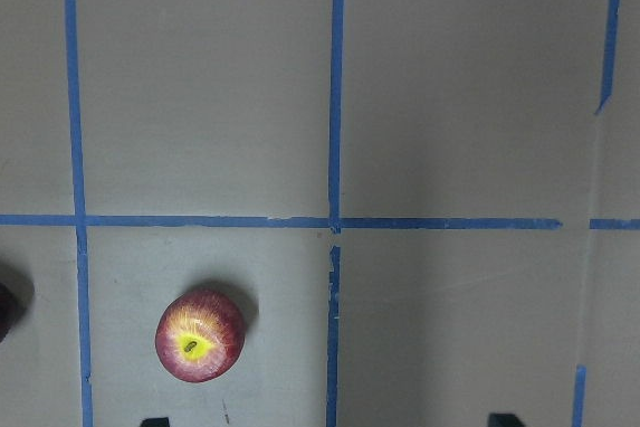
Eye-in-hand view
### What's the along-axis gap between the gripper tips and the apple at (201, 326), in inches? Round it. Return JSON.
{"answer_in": 11}

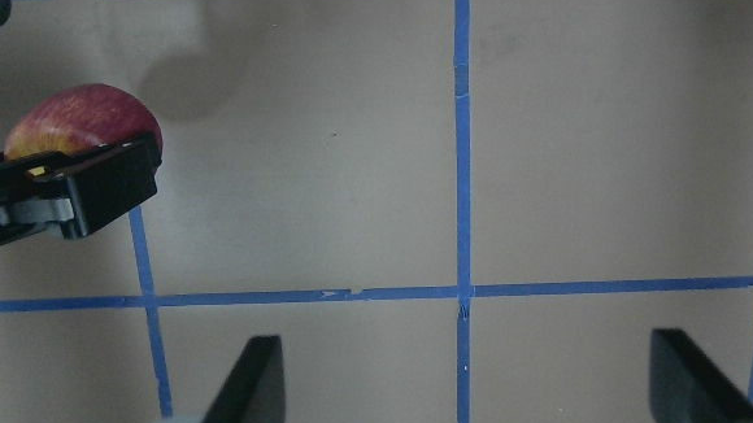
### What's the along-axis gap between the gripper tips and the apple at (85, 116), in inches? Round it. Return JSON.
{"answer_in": 7}

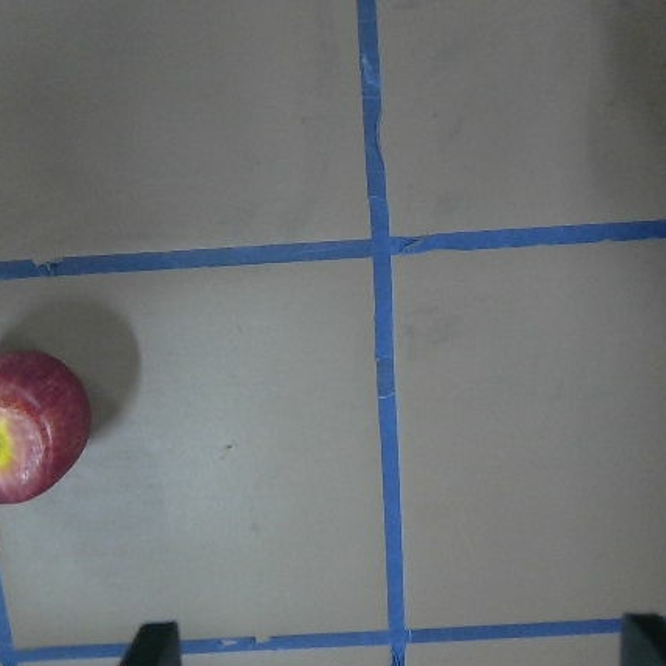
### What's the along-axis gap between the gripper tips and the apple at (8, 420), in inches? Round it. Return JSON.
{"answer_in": 8}

